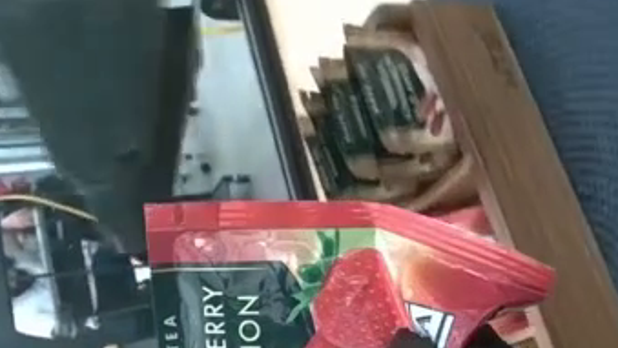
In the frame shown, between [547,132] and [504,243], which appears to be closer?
[504,243]

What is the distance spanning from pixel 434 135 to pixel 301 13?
265 millimetres

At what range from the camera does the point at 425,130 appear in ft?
0.84

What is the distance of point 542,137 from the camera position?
26.5cm

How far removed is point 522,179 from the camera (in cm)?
24.9

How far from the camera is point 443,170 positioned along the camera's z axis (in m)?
0.26

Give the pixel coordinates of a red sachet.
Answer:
(321, 332)

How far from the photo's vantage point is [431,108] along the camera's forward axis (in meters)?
0.26

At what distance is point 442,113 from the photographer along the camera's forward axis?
255 millimetres

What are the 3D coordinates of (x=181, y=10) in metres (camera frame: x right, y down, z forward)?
(-0.034, -0.045, 0.173)

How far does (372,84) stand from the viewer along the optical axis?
26.9 centimetres

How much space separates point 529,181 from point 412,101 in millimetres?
62

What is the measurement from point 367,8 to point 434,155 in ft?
0.57

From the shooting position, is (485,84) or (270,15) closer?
(485,84)

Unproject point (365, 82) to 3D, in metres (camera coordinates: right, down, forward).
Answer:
(0.026, -0.041, 0.272)

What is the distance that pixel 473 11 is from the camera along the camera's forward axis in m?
0.28

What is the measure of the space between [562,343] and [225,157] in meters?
3.13

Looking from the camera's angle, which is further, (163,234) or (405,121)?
(405,121)
